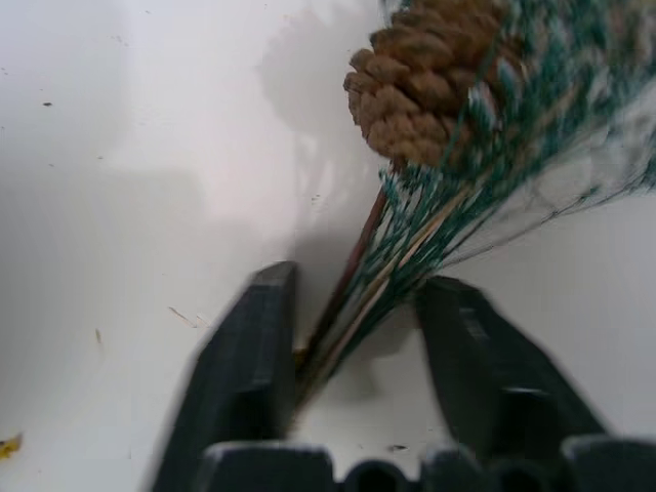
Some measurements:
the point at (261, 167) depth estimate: 114 mm
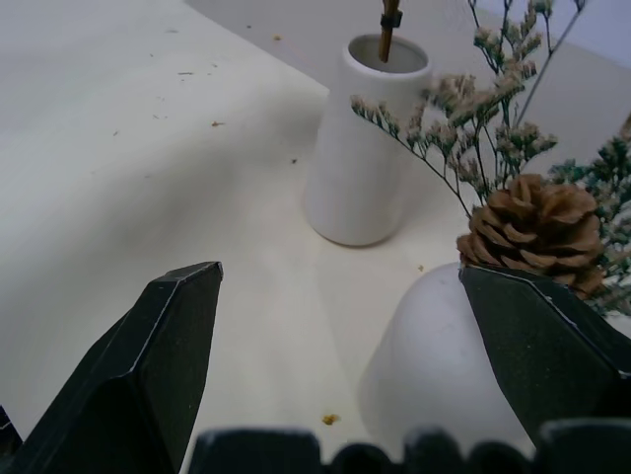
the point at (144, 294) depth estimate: 72 mm
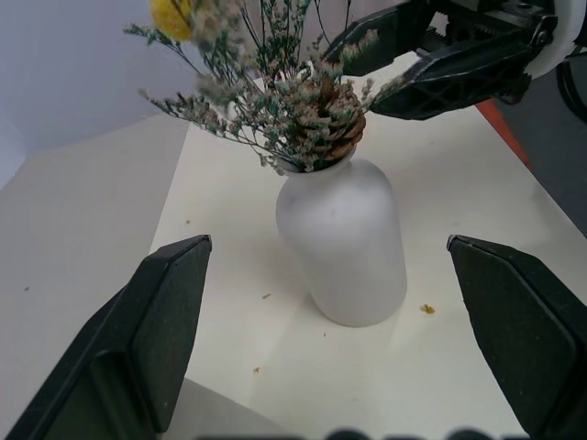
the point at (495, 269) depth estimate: 80 mm
